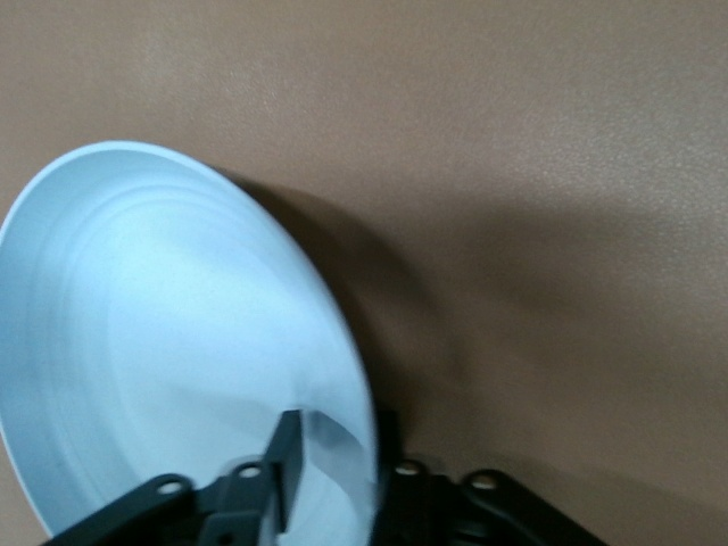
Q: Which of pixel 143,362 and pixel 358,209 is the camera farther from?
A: pixel 143,362
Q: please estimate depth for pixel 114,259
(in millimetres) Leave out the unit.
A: 190
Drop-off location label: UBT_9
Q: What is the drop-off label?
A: The drop-off label is UBT_9.
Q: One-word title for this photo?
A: Plate
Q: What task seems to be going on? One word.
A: Grasping
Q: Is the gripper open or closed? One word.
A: Closed
